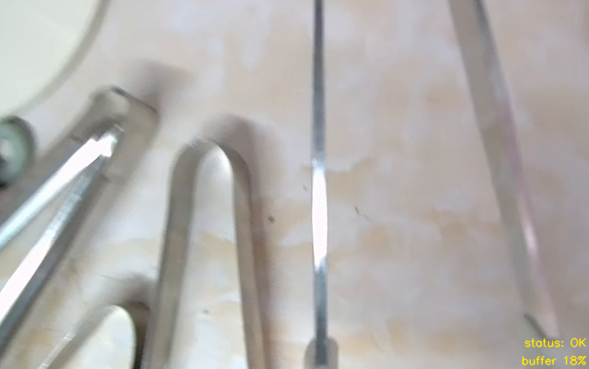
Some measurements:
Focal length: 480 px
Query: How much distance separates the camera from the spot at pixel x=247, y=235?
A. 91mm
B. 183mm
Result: B
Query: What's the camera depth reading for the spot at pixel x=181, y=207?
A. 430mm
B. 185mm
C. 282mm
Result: B
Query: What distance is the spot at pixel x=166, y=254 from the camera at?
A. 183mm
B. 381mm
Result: A
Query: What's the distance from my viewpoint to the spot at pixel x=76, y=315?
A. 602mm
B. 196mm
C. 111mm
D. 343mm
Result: B
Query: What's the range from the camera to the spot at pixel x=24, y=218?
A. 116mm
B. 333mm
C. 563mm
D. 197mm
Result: D
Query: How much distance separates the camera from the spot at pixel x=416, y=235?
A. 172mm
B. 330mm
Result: A
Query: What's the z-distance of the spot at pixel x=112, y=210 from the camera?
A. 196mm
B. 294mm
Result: A
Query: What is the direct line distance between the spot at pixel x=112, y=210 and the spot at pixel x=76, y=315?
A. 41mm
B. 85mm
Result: A
